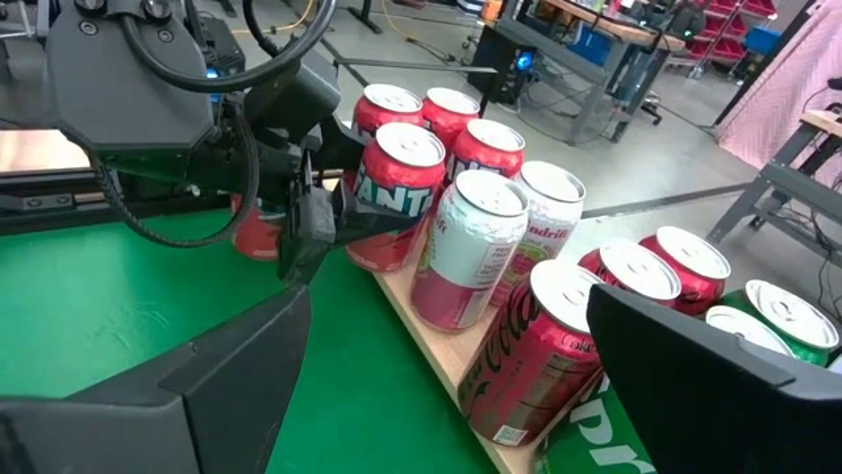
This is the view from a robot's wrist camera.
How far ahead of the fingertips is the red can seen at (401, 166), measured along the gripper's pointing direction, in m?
Roughly 0.215 m.
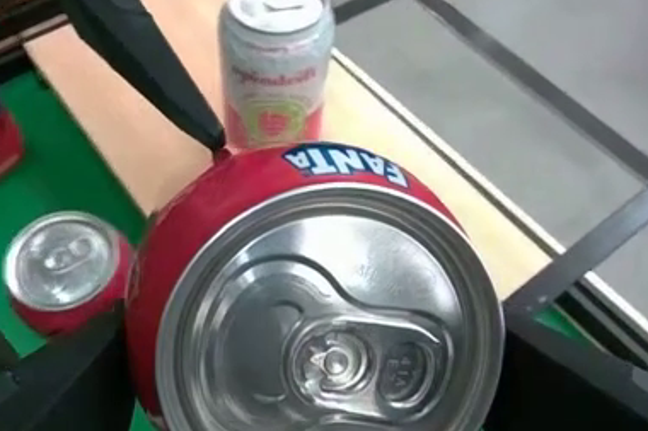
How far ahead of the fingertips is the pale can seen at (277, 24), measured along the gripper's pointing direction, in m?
Roughly 0.215 m.
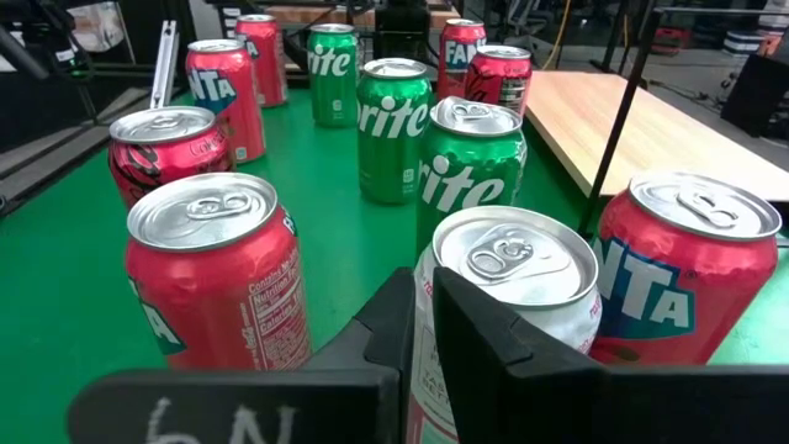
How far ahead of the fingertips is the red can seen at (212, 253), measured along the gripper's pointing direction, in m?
Roughly 0.040 m.
